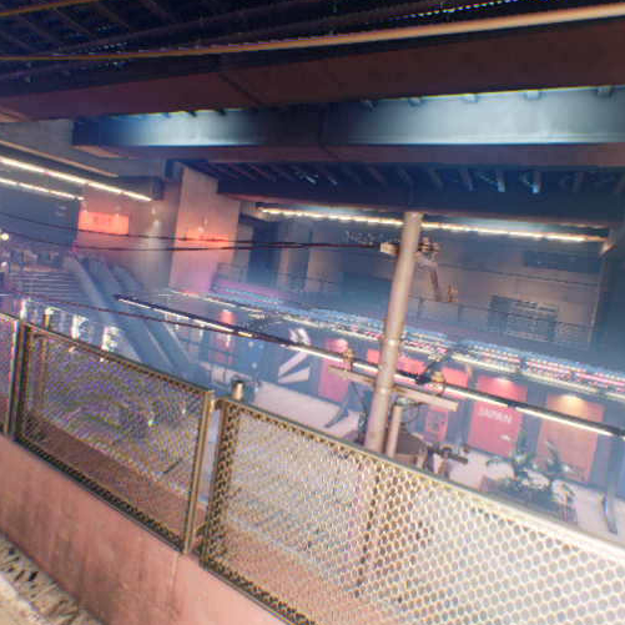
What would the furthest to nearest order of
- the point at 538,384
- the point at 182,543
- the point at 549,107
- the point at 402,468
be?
the point at 538,384 → the point at 549,107 → the point at 182,543 → the point at 402,468

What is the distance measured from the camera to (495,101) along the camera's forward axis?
469 inches

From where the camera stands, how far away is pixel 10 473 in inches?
165

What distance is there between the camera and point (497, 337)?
22.9m

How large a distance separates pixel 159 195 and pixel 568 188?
2687cm

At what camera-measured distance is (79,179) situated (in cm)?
2546

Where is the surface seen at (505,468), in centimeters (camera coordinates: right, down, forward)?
(1071, 855, 2183)

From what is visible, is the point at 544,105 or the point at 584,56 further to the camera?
the point at 544,105

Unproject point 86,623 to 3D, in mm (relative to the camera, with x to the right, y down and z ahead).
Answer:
(-1847, 2547, 3439)

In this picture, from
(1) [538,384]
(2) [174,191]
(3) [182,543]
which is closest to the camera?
(3) [182,543]

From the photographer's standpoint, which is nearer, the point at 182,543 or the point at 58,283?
the point at 182,543

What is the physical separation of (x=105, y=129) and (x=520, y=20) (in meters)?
25.0

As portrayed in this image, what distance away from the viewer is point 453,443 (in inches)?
869

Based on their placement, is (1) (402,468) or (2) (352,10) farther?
(2) (352,10)

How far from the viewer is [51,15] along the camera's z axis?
12.2m

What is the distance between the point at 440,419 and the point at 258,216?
81.2ft

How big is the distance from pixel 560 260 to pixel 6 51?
43950mm

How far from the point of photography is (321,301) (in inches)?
1132

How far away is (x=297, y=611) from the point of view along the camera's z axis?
245 centimetres

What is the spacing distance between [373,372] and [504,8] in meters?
21.8

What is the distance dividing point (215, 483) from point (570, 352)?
2348cm

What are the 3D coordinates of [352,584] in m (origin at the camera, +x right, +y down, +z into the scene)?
(0.47, 3.09, 4.63)

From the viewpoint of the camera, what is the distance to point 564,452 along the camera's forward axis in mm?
21207
